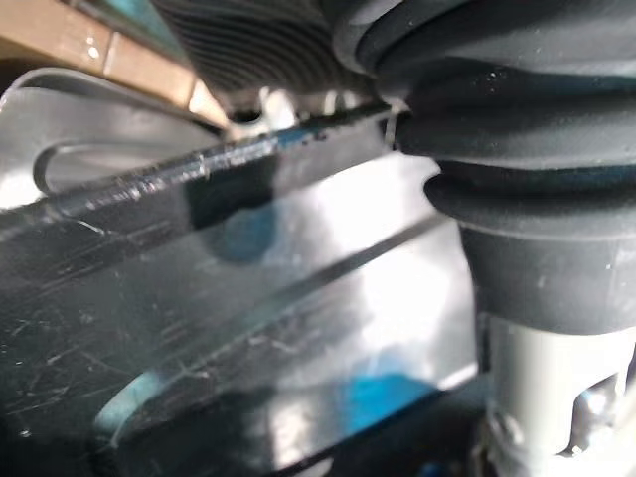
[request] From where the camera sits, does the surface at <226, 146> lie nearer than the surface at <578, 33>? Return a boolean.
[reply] False
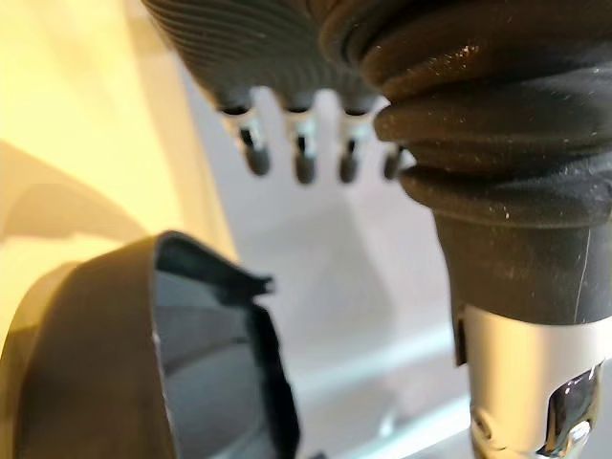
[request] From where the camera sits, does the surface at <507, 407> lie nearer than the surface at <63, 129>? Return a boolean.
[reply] True
